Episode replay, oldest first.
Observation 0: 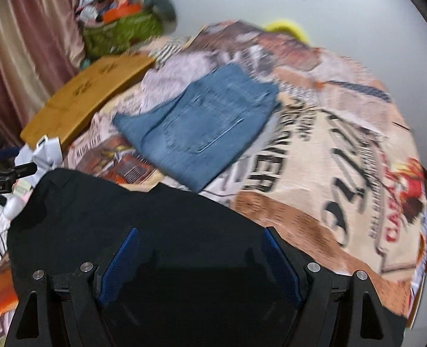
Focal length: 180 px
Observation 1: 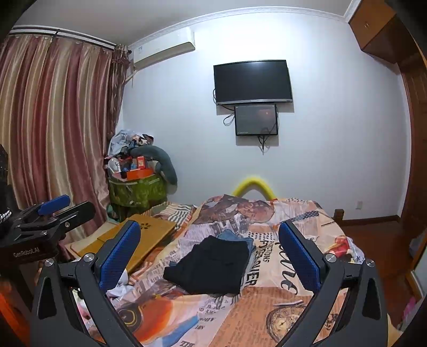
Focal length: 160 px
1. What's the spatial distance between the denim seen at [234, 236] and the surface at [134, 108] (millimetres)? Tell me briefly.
roughly 1991mm
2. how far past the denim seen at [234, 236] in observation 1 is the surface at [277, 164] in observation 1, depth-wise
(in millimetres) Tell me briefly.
792mm behind.
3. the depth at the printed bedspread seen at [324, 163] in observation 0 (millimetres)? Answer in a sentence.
The camera is 222mm from the printed bedspread seen at [324, 163] in observation 0.
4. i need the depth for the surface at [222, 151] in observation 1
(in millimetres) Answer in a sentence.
The depth is 1632mm.
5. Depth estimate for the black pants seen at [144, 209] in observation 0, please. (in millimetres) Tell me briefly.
209mm.
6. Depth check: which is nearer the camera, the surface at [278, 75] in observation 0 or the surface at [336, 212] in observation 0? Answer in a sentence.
That would be the surface at [336, 212] in observation 0.
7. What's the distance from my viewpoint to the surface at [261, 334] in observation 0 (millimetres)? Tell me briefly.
Approximately 103mm.
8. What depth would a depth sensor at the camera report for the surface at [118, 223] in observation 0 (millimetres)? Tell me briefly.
About 193mm.
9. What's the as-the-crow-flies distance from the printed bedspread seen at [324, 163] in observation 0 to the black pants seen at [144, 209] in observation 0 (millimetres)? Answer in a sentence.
I get 244mm.
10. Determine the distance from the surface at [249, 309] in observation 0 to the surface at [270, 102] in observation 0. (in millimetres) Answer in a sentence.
That's roughly 342mm.
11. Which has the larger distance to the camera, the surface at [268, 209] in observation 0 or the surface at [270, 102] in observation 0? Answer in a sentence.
That would be the surface at [270, 102] in observation 0.
